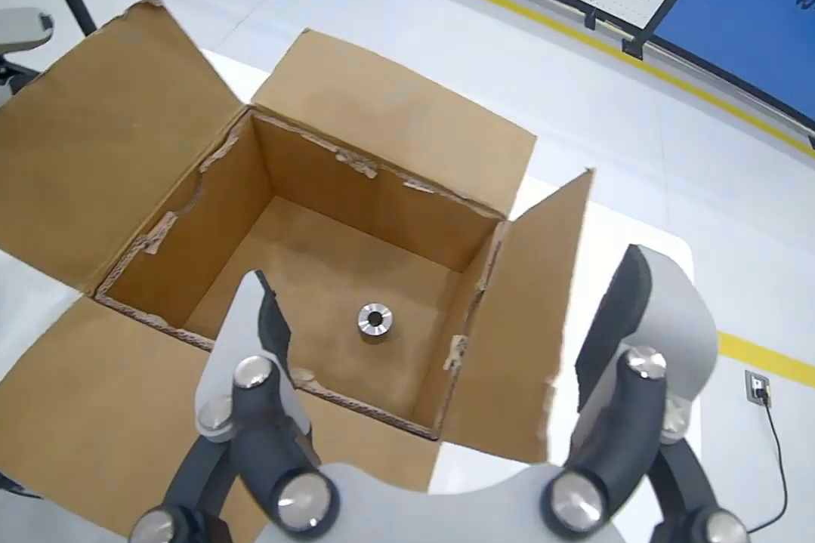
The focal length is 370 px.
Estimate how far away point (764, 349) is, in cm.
146.1
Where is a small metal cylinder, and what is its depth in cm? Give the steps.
Location: (374, 319)
Edge pixels: (375, 303), (375, 341)
Span in the image = 341 − 303 = 38 px
Physical span ≈ 4.5 cm
Depth = focal length × physical span / span in the image = 370 × 4.5 / 38 = 43.8 cm
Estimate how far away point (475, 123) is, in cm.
42.3
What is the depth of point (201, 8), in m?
1.427
